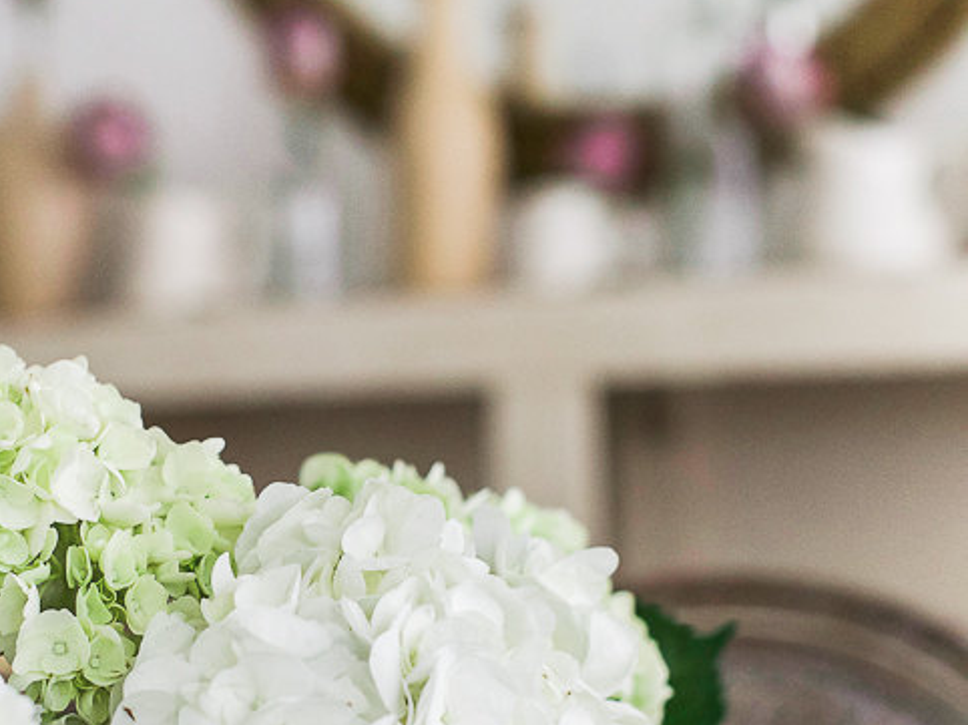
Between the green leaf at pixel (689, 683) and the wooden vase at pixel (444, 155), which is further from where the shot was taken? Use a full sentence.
Of the wooden vase at pixel (444, 155) and the green leaf at pixel (689, 683), the one sitting further away is the wooden vase.
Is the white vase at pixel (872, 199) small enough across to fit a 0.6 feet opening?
Yes.
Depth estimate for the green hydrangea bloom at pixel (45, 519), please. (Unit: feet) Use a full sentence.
The green hydrangea bloom at pixel (45, 519) lies at roughly 2.9 feet from the camera.
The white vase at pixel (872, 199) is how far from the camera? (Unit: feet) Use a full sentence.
The estimated depth of the white vase at pixel (872, 199) from the camera is 5.5 feet.
